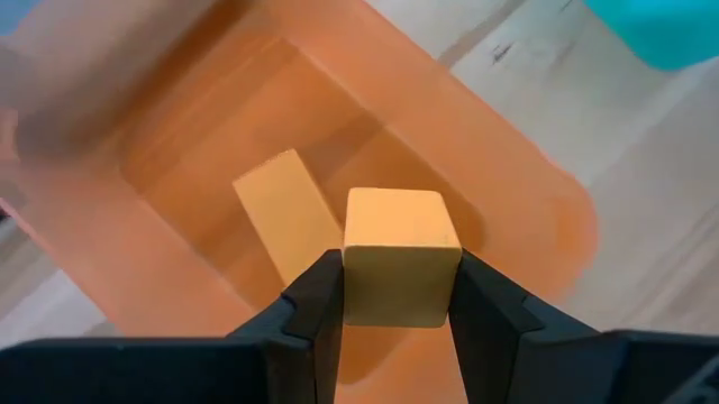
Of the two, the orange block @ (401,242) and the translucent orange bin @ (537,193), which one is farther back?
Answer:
translucent orange bin
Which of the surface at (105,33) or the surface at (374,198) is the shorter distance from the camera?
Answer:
surface at (374,198)
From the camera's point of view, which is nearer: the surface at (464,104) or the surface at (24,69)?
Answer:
surface at (24,69)
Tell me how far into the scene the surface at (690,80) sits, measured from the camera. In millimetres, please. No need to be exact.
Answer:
177
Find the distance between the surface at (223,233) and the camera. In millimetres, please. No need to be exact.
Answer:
177
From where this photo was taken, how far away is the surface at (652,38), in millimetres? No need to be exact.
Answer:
167
